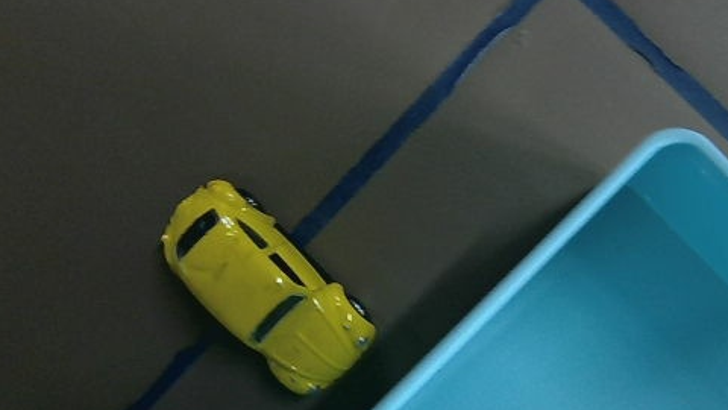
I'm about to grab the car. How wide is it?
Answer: 4.6 cm
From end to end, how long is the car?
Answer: 10.4 cm
